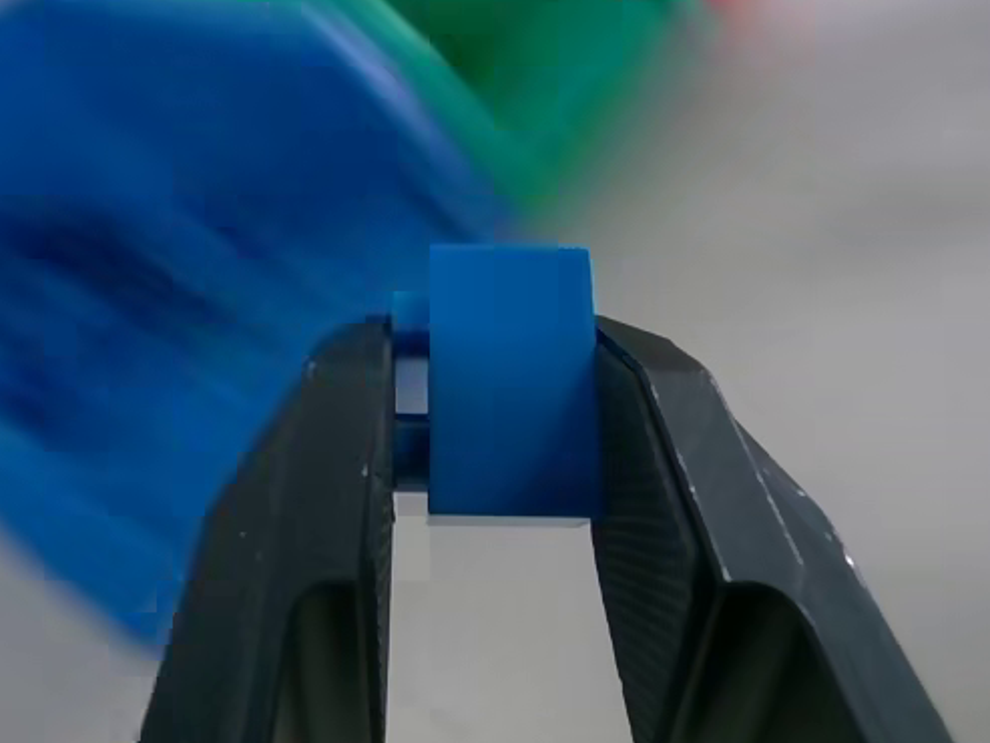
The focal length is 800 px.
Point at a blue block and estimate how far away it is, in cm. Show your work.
Position in the image: (511, 382)
Edge pixels: (495, 245), (498, 516)
Apparent size = sqrt((498 - 495)**2 + (516 - 245)**2) = 271 px
Real size ~ 2.9 cm
Distance from the camera = focal length * real size / apparent size = 800 * 2.9 / 271 = 8.6 cm
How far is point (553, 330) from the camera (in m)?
0.085
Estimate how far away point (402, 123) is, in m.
0.179
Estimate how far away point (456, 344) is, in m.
0.085
